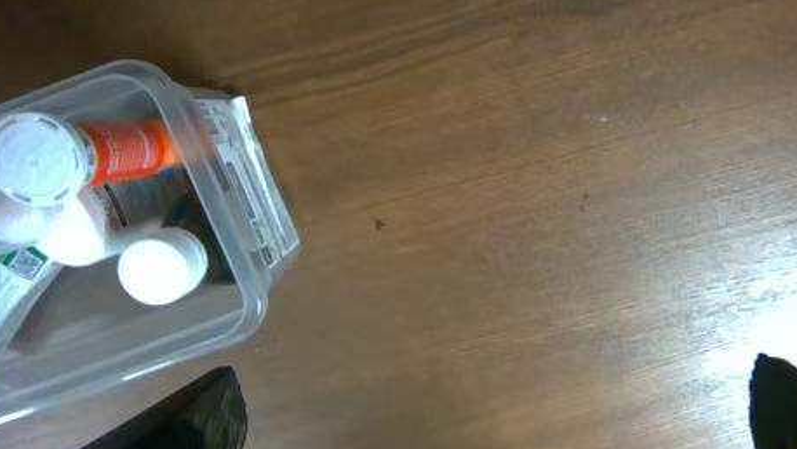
Forward distance along the gripper's axis, fingertips to the bottle near (51, 157)? 11.6 cm
Tell me the along-axis distance from the gripper's tips to the container near (101, 324). 22.1 cm
In this wrist-cam shot, is the bottle near (51, 157) right of the fingers? Yes or no? no
In which direction and by how much should the end effector translate sideways to align with the container near (101, 324)? left by 24.3 cm
